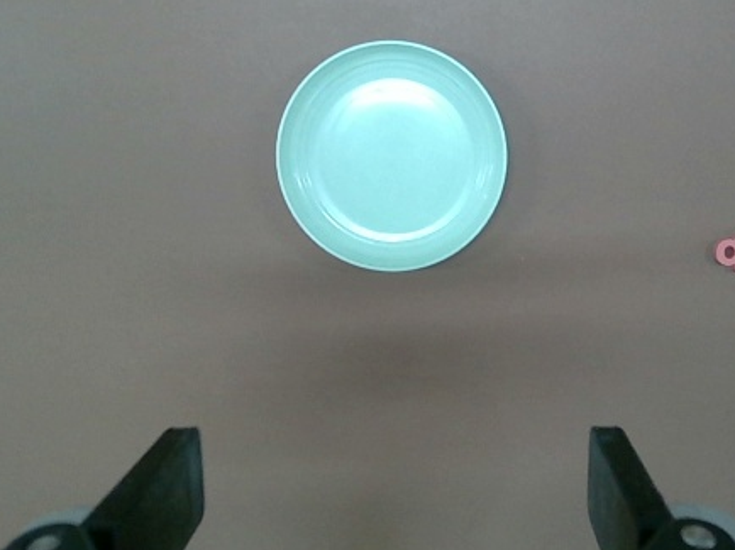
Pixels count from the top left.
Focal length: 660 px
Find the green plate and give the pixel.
[393, 156]
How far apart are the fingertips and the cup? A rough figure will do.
No cup in view, so I can't say.
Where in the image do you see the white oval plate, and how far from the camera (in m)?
This image doesn't seem to have a white oval plate in it.
